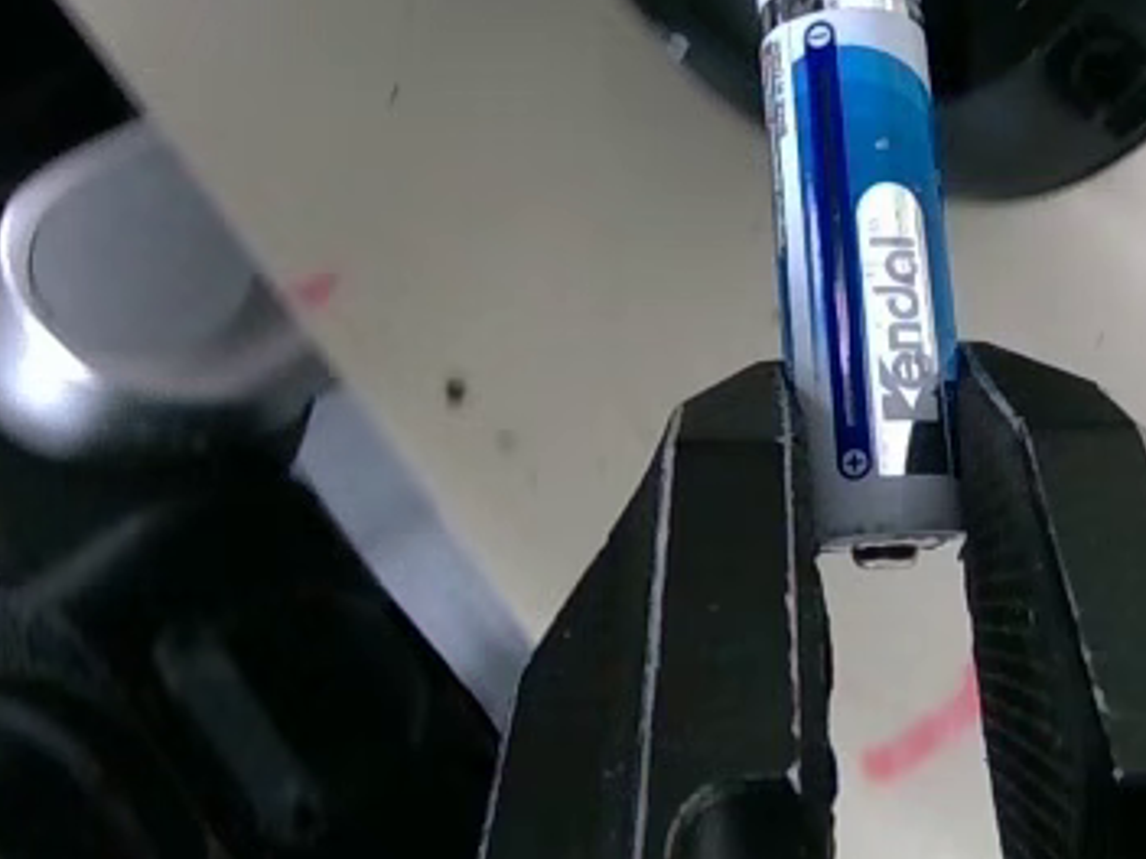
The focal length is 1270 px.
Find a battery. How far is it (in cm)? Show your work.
Position in the image: (844, 56)
Opposite edges: (775, 262), (947, 244)
Apparent size = sqrt((947 - 775)**2 + (262 - 244)**2) = 173 px
Real size ~ 1.4 cm
Depth = focal length * real size / apparent size = 1270 * 1.4 / 173 = 10.3 cm
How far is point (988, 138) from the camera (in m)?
0.126
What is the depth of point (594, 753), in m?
0.062
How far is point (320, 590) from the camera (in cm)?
32.3
